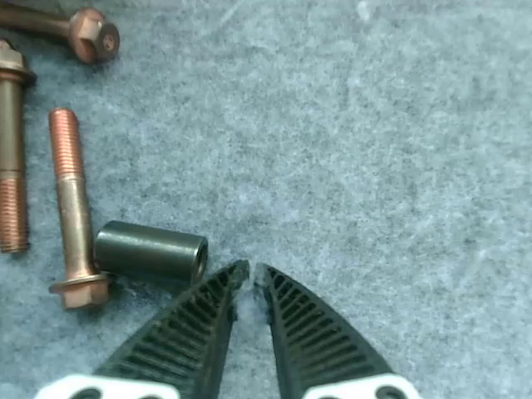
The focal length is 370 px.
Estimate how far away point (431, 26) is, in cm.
15.0
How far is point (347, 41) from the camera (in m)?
0.150
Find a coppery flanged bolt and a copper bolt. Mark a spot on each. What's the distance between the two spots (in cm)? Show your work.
Coppery flanged bolt: pixel (84, 287), depth ≈ 12.6 cm
Copper bolt: pixel (15, 75), depth ≈ 13.7 cm
Difference in the image plane ≈ 8.1 cm
Depth difference = 13.7 - 12.6 = 1.1 cm
Distance = sqrt(difference in the image plane^2 + depth difference^2) = sqrt(8.1^2 + 1.1^2) = 8.2 cm
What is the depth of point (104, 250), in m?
0.122
